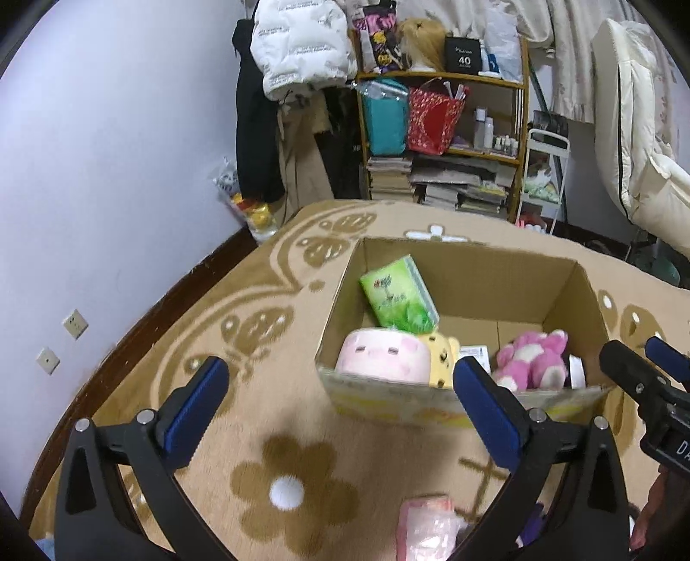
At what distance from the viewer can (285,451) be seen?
215 millimetres

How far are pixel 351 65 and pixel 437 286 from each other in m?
0.910

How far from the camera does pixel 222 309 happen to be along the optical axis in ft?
1.257

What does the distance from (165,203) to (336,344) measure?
106.4 centimetres

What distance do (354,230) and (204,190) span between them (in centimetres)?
89.0

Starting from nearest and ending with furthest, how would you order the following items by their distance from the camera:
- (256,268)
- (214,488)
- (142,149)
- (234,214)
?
(214,488) → (256,268) → (142,149) → (234,214)

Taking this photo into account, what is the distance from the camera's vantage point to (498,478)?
164mm

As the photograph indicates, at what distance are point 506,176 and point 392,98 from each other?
586 mm

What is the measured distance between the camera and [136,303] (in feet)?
2.839

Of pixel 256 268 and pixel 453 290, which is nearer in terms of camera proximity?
pixel 453 290

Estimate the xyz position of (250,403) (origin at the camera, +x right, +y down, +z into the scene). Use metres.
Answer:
(-0.098, 0.132, 0.256)

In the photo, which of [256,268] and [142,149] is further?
[142,149]

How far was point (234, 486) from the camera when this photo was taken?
0.182 m

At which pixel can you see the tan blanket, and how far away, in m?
(173, 345), 0.334 m

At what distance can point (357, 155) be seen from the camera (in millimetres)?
1120

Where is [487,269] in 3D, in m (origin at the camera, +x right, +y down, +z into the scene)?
(0.149, -0.012, 0.243)

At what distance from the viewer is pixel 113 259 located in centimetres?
74.2

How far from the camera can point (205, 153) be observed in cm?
97.4
